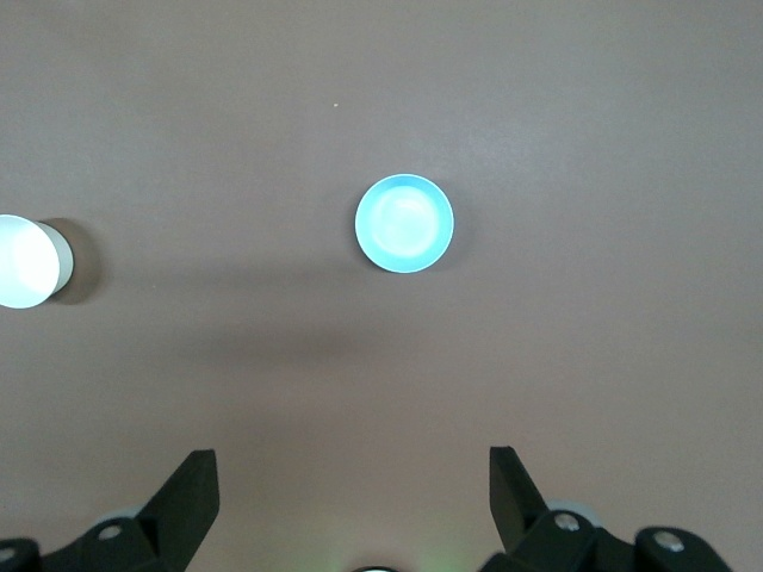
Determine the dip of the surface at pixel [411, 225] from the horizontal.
3 deg.

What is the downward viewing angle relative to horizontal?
79 deg.

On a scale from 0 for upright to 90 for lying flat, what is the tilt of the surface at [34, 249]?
81 deg.

